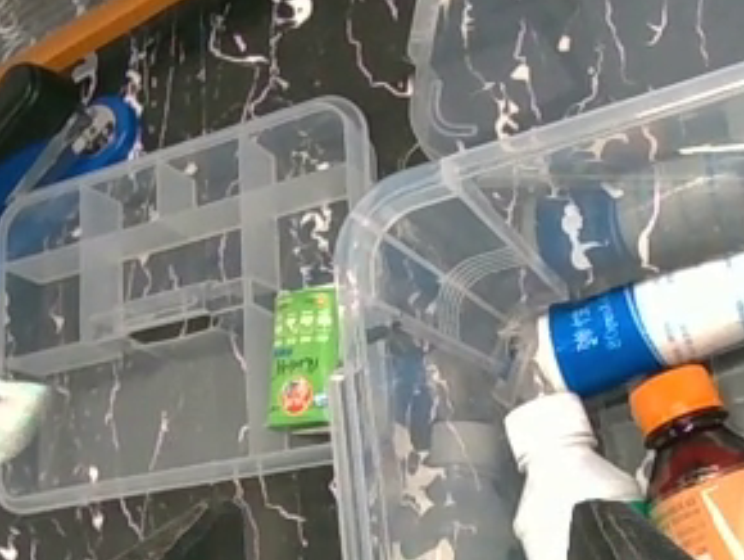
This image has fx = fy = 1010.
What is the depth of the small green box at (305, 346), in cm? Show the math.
True size: about 5.8 cm
Endpoints: (300, 429), (309, 288)
Size in pixels = sqrt((309 - 300)^2 + (429 - 288)^2) = 141 px
Distance = focal length * true size / size in pixels = 1010 * 5.8 / 141 = 41.5 cm
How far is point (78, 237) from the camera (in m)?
0.499
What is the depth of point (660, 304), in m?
0.344
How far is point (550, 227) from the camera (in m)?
0.322
